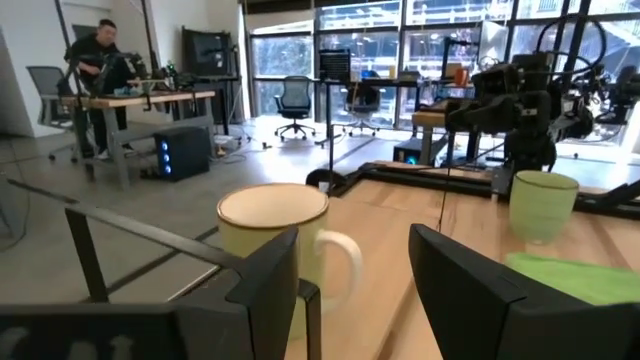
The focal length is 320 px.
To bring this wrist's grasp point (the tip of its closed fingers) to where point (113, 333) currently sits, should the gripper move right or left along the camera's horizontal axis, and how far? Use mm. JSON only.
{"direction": "left", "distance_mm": 34}

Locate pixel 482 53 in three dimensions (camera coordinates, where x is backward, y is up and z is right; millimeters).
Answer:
(-3299, 1331, 1633)

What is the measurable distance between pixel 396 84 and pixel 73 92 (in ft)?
10.780

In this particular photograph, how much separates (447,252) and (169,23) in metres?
5.152

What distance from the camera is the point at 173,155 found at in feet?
10.296

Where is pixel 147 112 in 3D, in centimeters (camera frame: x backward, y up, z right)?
(-339.8, 74.6, -185.7)

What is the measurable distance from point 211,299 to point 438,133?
2491mm

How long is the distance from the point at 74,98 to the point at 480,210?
133.93 inches

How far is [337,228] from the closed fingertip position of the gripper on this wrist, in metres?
0.386

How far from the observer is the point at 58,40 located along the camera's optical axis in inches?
158.03

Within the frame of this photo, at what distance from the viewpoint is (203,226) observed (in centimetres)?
233.2

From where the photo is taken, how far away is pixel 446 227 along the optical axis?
1.939 ft

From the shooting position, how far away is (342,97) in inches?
192.52

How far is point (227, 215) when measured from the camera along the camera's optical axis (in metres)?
0.263

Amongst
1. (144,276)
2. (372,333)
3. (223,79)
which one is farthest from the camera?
(223,79)

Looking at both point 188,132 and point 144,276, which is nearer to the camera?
point 144,276

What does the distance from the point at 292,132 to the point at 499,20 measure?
316.8 centimetres

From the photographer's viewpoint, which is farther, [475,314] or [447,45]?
[447,45]

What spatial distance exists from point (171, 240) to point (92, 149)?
374.0 centimetres

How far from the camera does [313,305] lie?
14.5 centimetres

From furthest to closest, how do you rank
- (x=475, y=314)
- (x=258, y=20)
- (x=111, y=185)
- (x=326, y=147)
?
(x=258, y=20)
(x=326, y=147)
(x=111, y=185)
(x=475, y=314)

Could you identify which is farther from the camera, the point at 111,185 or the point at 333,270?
the point at 111,185

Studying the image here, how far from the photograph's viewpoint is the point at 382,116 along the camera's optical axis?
465.8cm

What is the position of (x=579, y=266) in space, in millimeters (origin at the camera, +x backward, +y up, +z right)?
(-442, -115, 353)

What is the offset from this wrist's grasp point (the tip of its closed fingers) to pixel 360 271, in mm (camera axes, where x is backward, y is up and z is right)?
(-142, -50, 19)

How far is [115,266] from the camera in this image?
6.142 ft

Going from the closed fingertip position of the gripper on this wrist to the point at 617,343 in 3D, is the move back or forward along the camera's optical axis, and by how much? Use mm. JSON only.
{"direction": "back", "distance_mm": 71}
